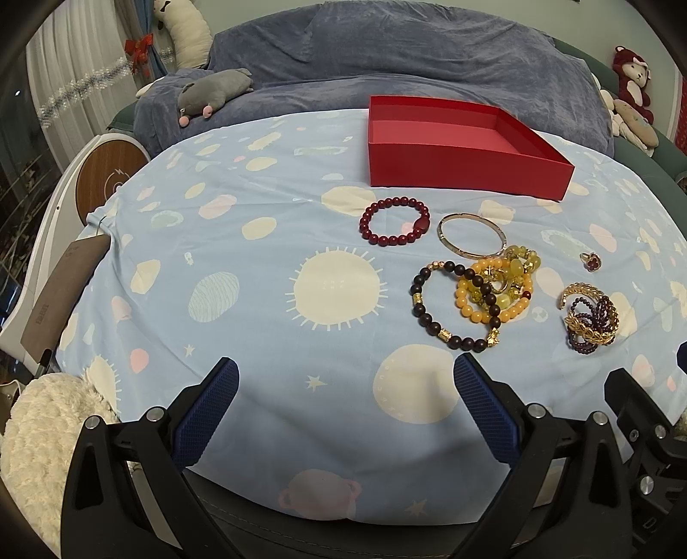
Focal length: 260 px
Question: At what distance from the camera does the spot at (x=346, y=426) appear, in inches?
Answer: Looks like 4.8 in.

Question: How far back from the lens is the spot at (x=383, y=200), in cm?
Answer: 23.4 cm or so.

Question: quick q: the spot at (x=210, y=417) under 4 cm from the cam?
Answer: no

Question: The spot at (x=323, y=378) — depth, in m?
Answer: That's 0.142 m.

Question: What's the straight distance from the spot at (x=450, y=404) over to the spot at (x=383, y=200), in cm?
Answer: Looks like 17.9 cm.

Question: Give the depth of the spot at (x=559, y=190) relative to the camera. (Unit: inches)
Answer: 8.6 in from the camera.

